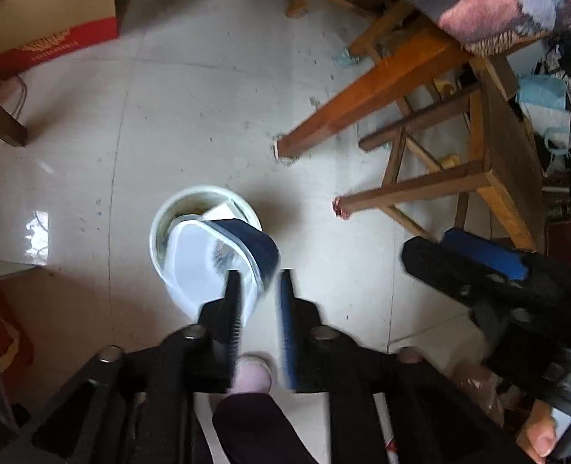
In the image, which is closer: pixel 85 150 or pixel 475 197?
pixel 85 150

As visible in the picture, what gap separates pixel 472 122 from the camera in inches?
15.06

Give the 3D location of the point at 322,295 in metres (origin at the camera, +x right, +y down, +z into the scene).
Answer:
(0.095, 0.164, 0.701)

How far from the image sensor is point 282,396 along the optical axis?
2.120ft

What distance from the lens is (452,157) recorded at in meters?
0.898

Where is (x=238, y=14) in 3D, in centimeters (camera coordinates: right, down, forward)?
(-12.5, -63.8, 62.5)

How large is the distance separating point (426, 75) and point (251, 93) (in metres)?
0.479

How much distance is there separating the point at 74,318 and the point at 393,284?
86.5 centimetres

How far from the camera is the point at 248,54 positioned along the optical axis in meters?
0.637

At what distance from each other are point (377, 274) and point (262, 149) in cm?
47.8

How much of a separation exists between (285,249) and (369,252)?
0.873ft

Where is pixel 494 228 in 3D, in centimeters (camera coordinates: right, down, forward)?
(104.5, 1.0, 109.9)

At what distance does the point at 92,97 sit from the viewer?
1.541ft

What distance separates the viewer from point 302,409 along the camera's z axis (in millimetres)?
672

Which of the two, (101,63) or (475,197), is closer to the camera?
(101,63)

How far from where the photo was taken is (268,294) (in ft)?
2.083

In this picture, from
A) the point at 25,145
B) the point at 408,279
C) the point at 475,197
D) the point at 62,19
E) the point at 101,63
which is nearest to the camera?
the point at 62,19

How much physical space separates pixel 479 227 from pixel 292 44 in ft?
3.553

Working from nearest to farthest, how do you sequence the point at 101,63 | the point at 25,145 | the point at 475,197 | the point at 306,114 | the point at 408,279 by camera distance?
the point at 25,145
the point at 101,63
the point at 306,114
the point at 408,279
the point at 475,197

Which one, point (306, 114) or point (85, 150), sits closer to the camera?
point (85, 150)

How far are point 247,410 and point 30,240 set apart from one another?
0.588 meters

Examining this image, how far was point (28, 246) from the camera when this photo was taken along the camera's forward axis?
16.01 inches

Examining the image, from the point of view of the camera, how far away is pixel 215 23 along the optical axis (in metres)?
0.595
